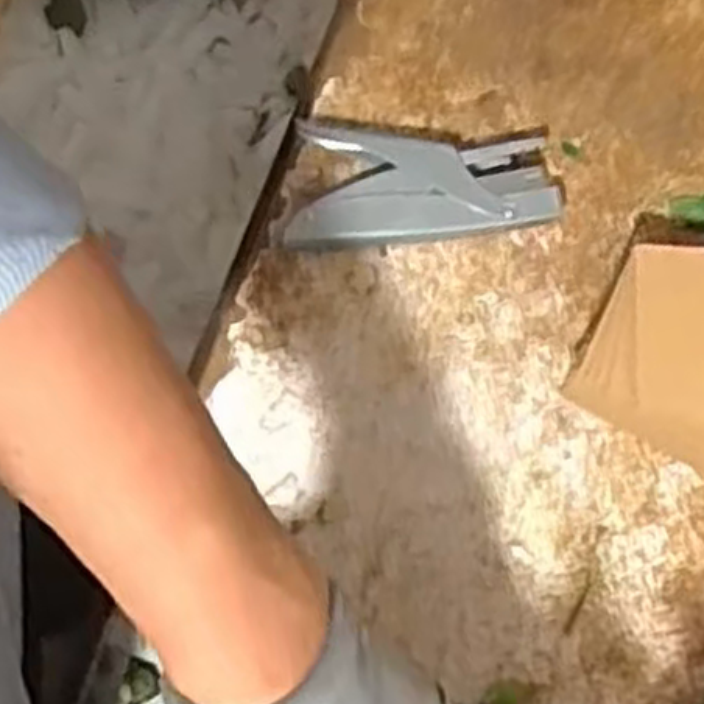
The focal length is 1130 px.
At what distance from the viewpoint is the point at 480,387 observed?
62.9 cm

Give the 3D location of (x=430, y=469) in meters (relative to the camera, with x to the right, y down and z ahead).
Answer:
(0.043, 0.061, 0.623)

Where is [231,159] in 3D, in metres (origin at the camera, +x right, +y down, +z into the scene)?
(-0.127, -0.204, 1.193)

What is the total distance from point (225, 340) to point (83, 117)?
65.2cm

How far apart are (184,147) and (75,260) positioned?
2.838 ft

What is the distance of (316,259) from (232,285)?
5.0 centimetres

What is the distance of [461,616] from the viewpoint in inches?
24.08

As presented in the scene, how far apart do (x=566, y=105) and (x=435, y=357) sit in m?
0.168

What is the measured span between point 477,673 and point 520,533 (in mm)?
72

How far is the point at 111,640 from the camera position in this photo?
592 mm

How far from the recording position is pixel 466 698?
23.74 inches

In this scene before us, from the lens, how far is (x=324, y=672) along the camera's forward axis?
385 mm

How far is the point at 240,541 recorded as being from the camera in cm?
37.5

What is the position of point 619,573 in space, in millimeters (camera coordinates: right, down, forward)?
(141, 115, 612)

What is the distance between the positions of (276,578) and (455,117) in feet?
1.148

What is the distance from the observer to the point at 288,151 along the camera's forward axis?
64.2 cm

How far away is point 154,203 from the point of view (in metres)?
1.187

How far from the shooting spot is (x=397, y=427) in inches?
24.64
